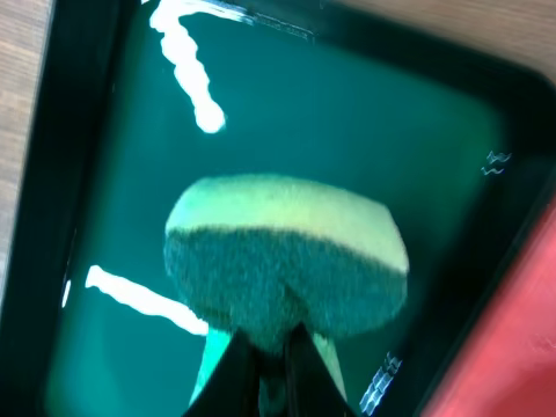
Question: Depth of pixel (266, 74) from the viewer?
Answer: 16.3 cm

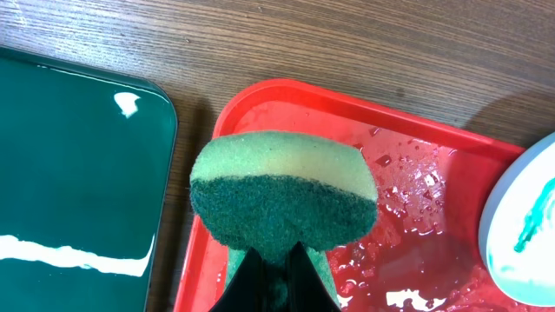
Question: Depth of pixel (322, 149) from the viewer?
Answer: 8.9 cm

